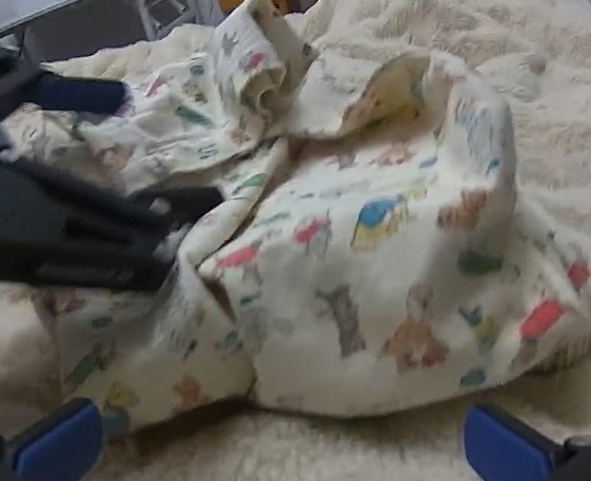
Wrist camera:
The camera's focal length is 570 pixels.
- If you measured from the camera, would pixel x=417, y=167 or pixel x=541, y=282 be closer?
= pixel x=541, y=282
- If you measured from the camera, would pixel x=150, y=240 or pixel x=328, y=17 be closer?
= pixel x=150, y=240
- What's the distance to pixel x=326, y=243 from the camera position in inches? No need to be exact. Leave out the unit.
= 7
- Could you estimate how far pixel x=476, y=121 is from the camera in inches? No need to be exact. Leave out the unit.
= 8
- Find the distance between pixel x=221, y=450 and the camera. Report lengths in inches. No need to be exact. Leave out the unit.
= 7
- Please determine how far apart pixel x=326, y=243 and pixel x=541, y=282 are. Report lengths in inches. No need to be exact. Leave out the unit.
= 3
